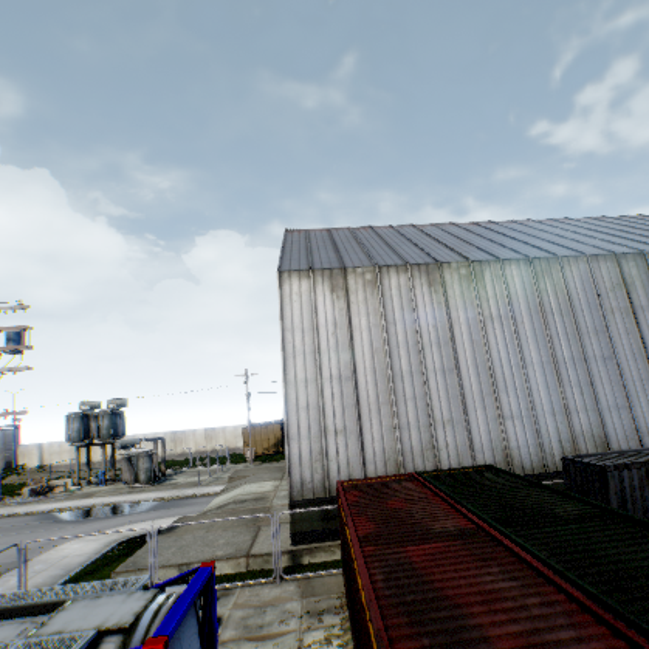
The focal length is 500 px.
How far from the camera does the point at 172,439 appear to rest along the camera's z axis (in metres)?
64.7

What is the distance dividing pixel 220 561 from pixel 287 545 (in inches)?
91.7

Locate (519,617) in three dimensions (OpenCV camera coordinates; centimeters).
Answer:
(226, 338, 541)

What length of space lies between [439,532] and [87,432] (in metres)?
44.4

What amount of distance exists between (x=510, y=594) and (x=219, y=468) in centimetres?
4685

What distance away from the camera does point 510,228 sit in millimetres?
31023

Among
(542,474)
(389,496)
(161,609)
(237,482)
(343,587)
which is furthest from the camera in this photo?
(237,482)

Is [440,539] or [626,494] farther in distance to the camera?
[626,494]

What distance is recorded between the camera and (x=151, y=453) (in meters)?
41.9

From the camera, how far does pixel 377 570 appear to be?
752 centimetres

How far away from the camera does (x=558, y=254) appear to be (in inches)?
896

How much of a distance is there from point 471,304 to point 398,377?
4.79 meters

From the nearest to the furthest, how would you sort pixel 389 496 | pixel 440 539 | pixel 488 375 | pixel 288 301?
pixel 440 539 < pixel 389 496 < pixel 488 375 < pixel 288 301

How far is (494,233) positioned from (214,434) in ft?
155

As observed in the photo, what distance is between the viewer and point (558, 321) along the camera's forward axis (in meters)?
21.2

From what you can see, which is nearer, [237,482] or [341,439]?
[341,439]

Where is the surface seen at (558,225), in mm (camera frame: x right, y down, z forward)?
(15623, -6581, 31716)

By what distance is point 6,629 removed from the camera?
720 cm

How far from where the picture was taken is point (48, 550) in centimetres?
2439

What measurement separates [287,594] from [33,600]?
8.54 m

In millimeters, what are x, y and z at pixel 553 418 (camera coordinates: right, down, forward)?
(9530, 3928, 19536)

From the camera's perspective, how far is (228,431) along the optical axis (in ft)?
213

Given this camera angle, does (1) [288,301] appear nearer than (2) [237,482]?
Yes
